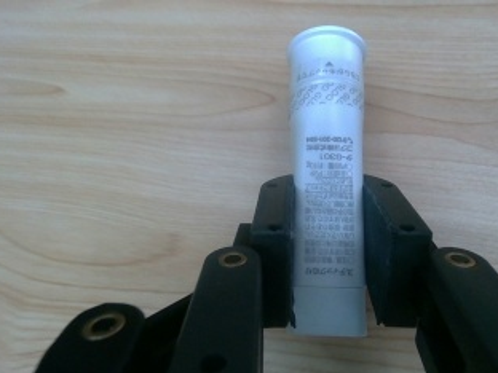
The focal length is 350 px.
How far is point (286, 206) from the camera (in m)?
0.083
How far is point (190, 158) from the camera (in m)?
0.135
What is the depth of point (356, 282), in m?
0.086
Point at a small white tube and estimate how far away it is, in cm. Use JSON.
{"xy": [326, 50], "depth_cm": 9.2}
